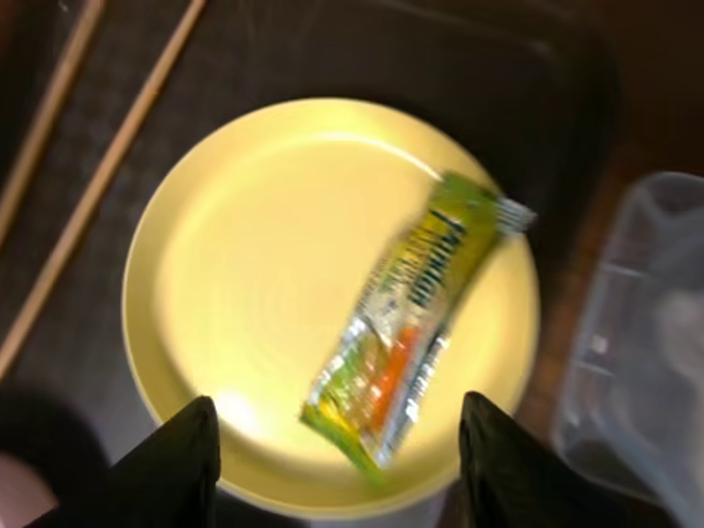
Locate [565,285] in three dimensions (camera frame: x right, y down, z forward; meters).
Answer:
(0.098, 0.010, 0.223)

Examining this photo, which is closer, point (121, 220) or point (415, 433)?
point (415, 433)

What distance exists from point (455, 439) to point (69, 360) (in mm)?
200

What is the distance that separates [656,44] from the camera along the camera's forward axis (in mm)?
224

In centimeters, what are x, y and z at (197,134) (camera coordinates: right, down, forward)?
(-8.0, -6.7, 24.2)

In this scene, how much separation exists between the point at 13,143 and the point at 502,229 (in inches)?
10.19

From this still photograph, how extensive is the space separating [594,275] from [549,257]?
0.83 inches

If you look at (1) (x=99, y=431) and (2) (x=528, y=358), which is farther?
(1) (x=99, y=431)

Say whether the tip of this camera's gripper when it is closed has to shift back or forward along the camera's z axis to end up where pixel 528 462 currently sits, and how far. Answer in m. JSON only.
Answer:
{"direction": "back", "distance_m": 0.025}

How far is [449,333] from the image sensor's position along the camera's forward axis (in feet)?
0.727

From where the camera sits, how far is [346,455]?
226 mm

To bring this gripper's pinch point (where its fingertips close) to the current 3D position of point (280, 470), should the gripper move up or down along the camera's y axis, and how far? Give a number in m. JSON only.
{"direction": "down", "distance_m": 0.065}

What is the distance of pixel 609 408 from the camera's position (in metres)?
0.215

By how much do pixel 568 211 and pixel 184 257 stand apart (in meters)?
0.185

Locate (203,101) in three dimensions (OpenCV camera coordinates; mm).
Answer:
(-77, -84, 242)

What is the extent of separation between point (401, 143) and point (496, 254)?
65 mm

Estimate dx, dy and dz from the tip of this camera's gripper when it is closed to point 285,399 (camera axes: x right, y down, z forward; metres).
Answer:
(-0.028, 0.032, 0.137)

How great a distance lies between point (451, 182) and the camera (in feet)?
0.710

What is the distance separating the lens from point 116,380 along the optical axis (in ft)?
0.794

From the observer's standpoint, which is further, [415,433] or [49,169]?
[49,169]

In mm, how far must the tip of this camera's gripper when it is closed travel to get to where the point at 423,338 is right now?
123

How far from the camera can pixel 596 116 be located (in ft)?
0.739

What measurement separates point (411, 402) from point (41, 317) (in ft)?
0.651

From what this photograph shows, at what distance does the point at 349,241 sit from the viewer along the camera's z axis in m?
0.230

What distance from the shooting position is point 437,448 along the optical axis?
0.219 meters
